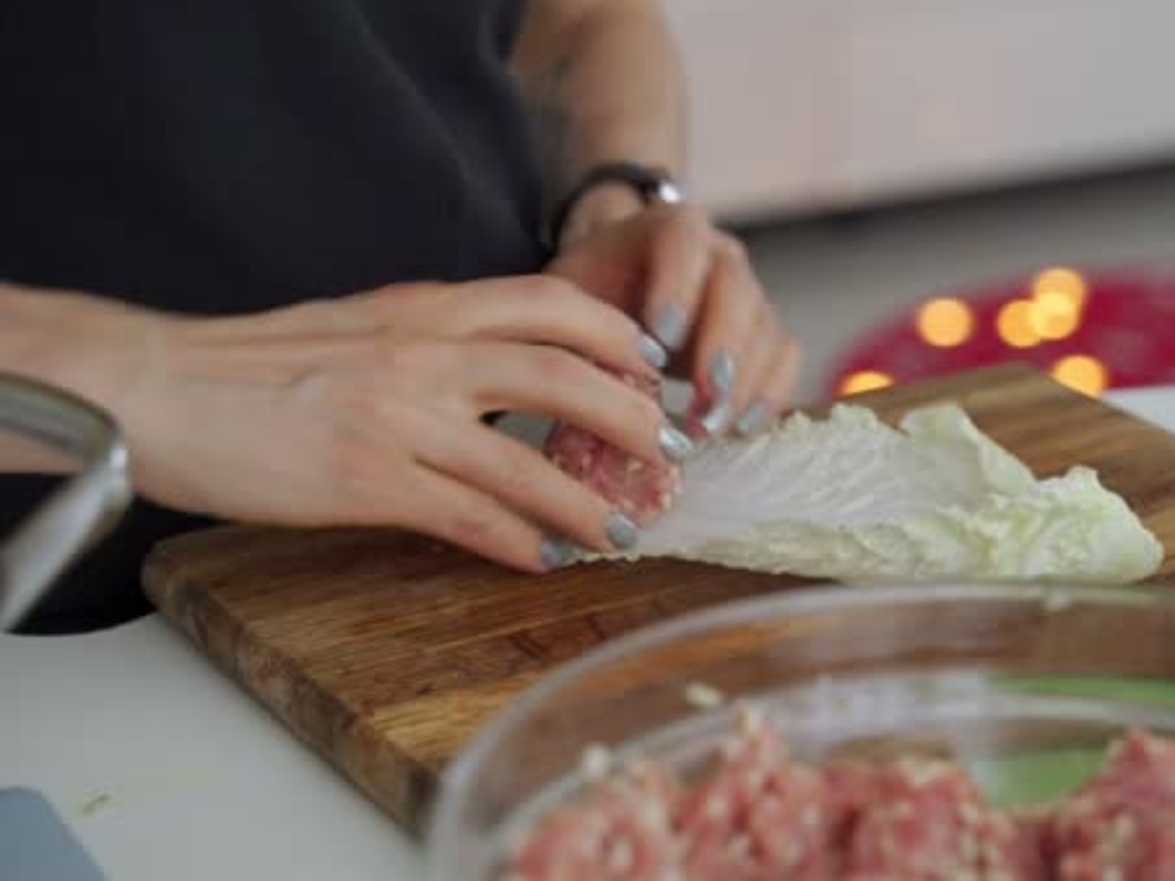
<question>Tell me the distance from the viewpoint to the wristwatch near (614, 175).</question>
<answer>1.62 m</answer>
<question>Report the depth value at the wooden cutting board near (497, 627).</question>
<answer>1.31 m</answer>
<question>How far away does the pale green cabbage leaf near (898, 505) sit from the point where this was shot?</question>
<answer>1.41 m</answer>
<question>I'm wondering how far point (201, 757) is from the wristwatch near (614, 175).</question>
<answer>0.46 m</answer>
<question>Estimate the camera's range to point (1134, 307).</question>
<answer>2.08 m</answer>
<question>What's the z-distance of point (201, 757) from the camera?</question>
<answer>1.25 m</answer>
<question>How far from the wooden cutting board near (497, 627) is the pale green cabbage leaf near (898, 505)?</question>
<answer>0.19 m</answer>
